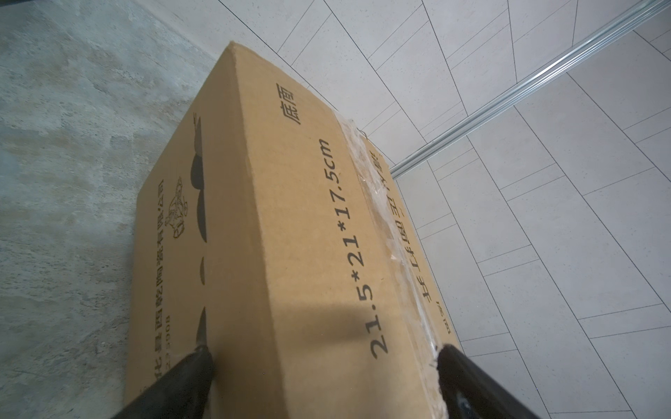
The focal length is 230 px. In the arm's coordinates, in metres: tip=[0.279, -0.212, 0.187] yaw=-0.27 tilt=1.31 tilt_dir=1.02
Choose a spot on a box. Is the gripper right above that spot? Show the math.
Box: pixel (266, 249)
Where the gripper would land: (322, 358)
Error right in the picture: about -0.039 m
Error up in the picture: about 0.025 m
Picture right, in the arm's axes = (cos(yaw), sin(yaw)) = (cos(-0.27), sin(-0.27)) = (0.964, -0.267)
Picture up, in the arm's axes = (-sin(yaw), cos(yaw)) = (0.267, 0.964)
Move = error right * picture right + error up * picture up = -0.039 * (0.964, -0.267) + 0.025 * (0.267, 0.964) = (-0.031, 0.035) m
New position = tip + move = (0.279, -0.212) + (-0.031, 0.035) = (0.248, -0.177) m
Length of the move = sqrt((-0.031)^2 + 0.035^2) = 0.047 m
Lined up (within 0.02 m)? 0.047 >= 0.02, so no
